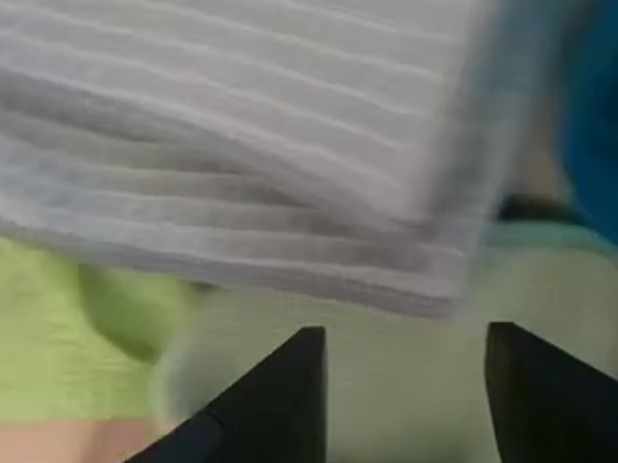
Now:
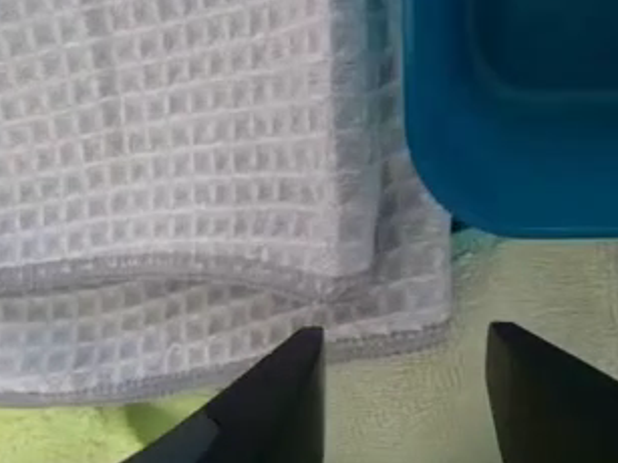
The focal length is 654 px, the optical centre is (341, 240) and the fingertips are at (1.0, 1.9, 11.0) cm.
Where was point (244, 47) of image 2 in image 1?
out of view
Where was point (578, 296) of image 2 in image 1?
[566, 320]
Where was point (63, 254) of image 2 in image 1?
[88, 85]
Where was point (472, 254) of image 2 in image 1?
[496, 247]
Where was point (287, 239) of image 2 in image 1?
[354, 165]
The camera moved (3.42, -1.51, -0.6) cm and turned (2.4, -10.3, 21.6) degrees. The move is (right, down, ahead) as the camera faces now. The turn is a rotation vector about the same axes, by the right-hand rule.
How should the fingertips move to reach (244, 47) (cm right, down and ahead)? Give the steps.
Same point in image 1: out of view, so can't triangulate
Depth by eye ≈ 14.9 cm
Right of the camera = (x - centre x) * depth / focal length = (244 - 341) * 14.9 / 654 = -2.2 cm
Down from the camera = (y - centre y) * depth / focal length = (47 - 240) * 14.9 / 654 = -4.4 cm
Offset = (right, down, depth) - fingertips = (-2.2, -4.4, 14.9) - (1.0, 1.9, 11.0) = (-3.2, -6.3, 3.9) cm
Between the fingers? no
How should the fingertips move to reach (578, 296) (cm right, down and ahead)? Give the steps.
Same point in image 1: (566, 320)
Lens distortion: small
Without the rotation = (566, 320) rotated by (-2.4, 10.3, -21.6) degrees = (727, 236)
Shift in x = 727 - 578 = 149 px
Pixels from centre = 727 - 341 = 386 px
Depth = (focal length * move right - pixels from centre * move ahead) / shift = (654 * 3.42 - 386 * (-0.6)) / 149 = (2236.68 - (-231.6)) / 149 = 2468.28 / 149 = 16.6 cm
Right of the camera = (x - centre x) * depth / focal length = (578 - 341) * 16.6 / 654 = 6.0 cm
Down from the camera = (y - centre y) * depth / focal length = (296 - 240) * 16.6 / 654 = 1.4 cm
Offset = (right, down, depth) - fingertips = (6.0, 1.4, 16.6) - (1.0, 1.9, 11.0) = (5.0, -0.5, 5.6) cm
Between the fingers? no
